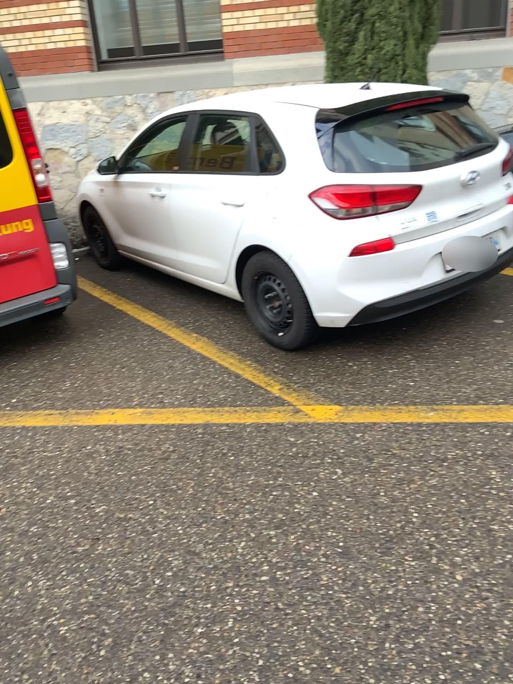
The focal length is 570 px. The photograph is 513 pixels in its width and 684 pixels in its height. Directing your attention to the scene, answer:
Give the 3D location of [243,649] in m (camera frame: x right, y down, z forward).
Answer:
(-0.04, 0.94, 1.69)

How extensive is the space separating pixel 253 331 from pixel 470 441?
1.64 metres

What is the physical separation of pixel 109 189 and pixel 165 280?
88cm

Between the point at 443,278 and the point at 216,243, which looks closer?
the point at 443,278

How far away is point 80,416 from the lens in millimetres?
2980

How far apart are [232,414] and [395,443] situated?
82 cm

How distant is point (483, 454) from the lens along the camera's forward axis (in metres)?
2.38

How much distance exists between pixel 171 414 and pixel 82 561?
97 centimetres

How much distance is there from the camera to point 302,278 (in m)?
3.11

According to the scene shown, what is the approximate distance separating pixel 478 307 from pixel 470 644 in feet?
8.27

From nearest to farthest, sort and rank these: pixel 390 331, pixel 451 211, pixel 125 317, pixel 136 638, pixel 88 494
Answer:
pixel 136 638 → pixel 88 494 → pixel 451 211 → pixel 390 331 → pixel 125 317

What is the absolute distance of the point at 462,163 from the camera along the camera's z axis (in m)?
3.13

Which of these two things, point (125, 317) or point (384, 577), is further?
point (125, 317)

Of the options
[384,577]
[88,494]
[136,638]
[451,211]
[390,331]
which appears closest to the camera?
[136,638]

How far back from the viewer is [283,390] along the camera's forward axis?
3.05 m

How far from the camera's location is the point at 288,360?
3.35 meters

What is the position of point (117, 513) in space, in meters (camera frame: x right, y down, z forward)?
(-0.55, 0.72, 2.28)

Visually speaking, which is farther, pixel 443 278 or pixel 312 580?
pixel 443 278

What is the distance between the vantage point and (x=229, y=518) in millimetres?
2195

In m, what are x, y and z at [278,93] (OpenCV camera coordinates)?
(0.13, -1.44, 3.38)

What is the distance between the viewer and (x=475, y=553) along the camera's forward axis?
192cm

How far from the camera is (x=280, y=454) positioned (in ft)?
8.34

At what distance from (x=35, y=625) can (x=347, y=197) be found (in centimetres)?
229
